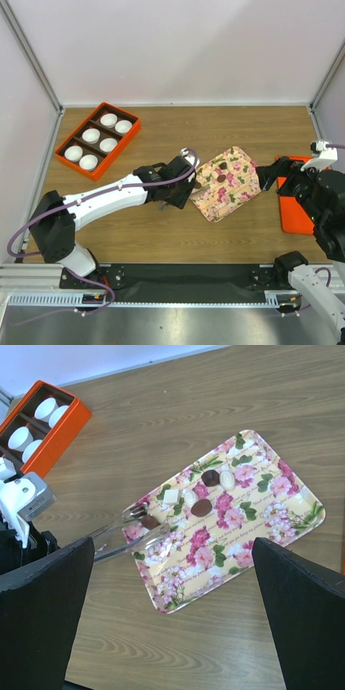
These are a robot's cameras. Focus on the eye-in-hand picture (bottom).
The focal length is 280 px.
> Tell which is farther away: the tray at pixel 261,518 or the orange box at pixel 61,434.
The orange box
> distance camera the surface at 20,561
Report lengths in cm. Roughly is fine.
31 cm
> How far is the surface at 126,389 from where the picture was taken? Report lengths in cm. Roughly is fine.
69 cm
